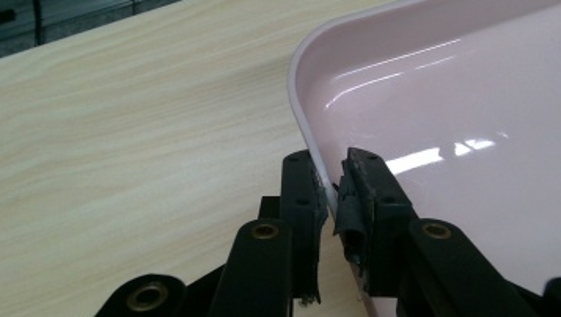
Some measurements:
What is the depth value of point (x=16, y=236)? In this image, the depth of point (x=16, y=236) is roughly 8 inches.
Depth of point (x=385, y=245) from the viewer? The camera's distance to point (x=385, y=245) comes out to 3 inches.
Depth check: which is nearer the camera, point (x=483, y=189) or point (x=205, y=244)? In the comparison between point (x=483, y=189) and point (x=205, y=244), the closer to the camera is point (x=483, y=189).
How far is point (x=311, y=237) from where the picture was taken? Point (x=311, y=237) appears at a camera distance of 3 inches.
I need to know: is point (x=520, y=105) nearer the camera than point (x=269, y=269) is? no
dist point (x=520, y=105) to point (x=269, y=269)? From point (x=520, y=105) to point (x=269, y=269) it is 6 inches.
how far point (x=16, y=236) from point (x=483, y=189) In the real scene, point (x=16, y=236) and point (x=483, y=189) are separated by 10 inches, point to point.
